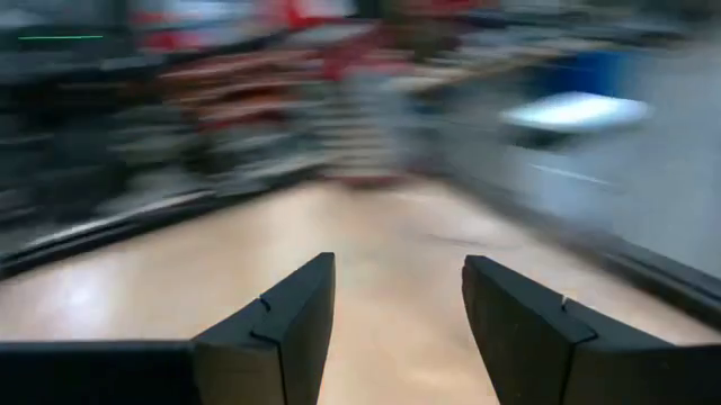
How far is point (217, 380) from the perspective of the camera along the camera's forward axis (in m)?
0.039

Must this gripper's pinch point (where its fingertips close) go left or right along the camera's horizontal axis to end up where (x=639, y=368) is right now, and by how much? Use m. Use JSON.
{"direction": "right", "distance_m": 0.025}

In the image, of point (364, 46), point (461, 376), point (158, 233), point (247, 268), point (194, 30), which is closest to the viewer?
point (461, 376)

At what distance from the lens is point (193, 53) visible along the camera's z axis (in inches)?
79.36

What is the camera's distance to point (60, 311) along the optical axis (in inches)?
18.81

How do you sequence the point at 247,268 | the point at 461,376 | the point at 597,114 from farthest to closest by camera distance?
the point at 597,114 → the point at 247,268 → the point at 461,376

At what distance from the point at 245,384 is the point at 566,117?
69.77 inches

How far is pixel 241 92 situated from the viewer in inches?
84.34

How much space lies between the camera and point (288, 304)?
0.072 metres

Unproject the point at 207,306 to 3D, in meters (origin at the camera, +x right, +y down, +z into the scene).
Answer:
(-0.178, 0.117, 0.417)

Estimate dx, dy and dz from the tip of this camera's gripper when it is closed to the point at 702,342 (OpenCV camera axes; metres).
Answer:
(0.224, 0.076, 0.140)

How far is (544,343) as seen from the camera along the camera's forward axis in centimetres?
6.5

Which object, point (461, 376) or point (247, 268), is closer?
point (461, 376)

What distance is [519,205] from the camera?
43.5 cm

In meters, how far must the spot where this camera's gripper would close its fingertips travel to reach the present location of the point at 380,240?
0.365

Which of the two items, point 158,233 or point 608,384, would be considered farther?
point 158,233

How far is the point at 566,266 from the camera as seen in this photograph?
34.7 centimetres

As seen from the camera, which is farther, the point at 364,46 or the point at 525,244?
the point at 364,46

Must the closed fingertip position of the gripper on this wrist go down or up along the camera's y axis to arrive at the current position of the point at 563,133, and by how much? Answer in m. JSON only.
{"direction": "up", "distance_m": 0.322}

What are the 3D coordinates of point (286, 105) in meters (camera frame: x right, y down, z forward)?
(-0.460, -0.608, 2.208)

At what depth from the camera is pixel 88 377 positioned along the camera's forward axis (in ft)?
0.118

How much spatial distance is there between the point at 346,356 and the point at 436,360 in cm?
7.6

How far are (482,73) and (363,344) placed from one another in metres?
2.570

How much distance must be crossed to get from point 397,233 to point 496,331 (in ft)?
1.298

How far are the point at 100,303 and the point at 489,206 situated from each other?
20.70 inches

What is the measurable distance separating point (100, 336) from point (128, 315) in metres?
0.035

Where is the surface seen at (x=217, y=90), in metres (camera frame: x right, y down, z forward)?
(-0.840, -0.668, 2.110)
